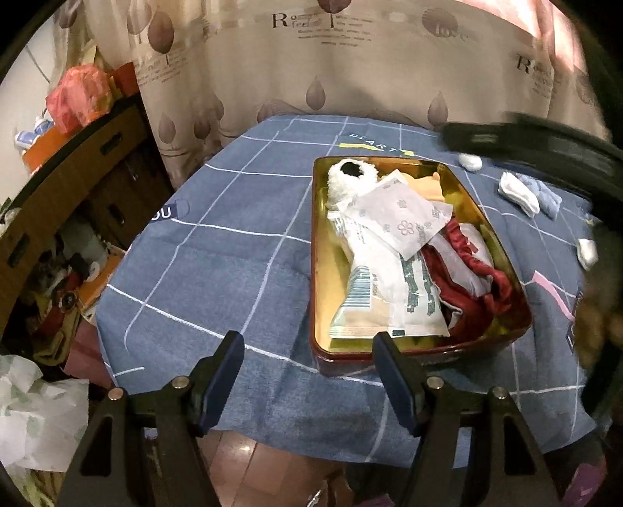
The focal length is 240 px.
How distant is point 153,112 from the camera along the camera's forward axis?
41.7 cm

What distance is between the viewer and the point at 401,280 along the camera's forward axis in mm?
171

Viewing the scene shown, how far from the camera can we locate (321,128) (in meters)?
0.449

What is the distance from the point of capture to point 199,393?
67 millimetres

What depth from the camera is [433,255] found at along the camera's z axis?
0.581 ft

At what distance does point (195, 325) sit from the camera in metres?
0.197

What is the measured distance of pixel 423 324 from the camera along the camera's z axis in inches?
6.36

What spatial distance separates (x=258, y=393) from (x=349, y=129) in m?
0.492

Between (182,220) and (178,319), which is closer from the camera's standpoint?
(178,319)

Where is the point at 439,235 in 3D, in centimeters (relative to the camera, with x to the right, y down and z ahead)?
(11.3, -2.9, 18.0)

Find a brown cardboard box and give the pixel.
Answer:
(78,155)

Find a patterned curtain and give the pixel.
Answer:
(350, 58)

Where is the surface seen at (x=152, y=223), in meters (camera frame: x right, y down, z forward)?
(-0.219, -0.064, 0.283)

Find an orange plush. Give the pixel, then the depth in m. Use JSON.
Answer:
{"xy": [428, 183], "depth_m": 0.234}

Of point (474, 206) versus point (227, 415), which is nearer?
point (227, 415)

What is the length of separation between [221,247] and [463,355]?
0.830 ft

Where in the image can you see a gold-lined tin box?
(317,249)

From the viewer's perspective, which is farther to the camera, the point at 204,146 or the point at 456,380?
the point at 204,146

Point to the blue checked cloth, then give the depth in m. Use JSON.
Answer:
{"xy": [218, 249], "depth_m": 0.255}

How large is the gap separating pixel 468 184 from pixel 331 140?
0.260 m

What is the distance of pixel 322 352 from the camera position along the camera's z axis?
13.1cm

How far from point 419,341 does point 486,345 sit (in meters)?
0.052
